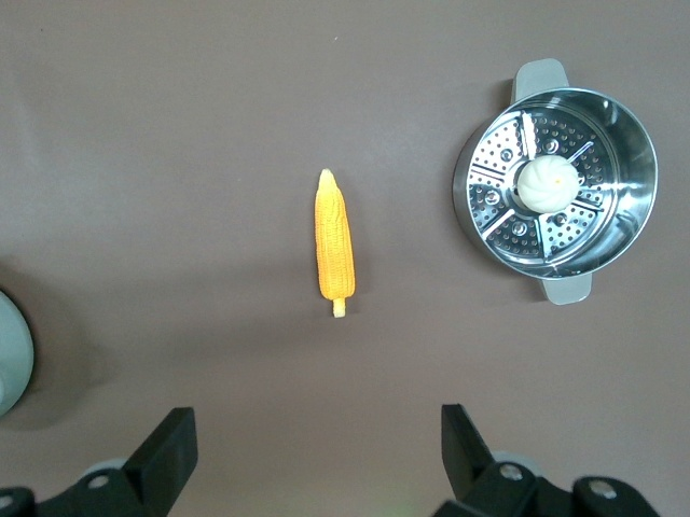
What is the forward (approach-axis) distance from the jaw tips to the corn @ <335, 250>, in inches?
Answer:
roughly 16.2 in
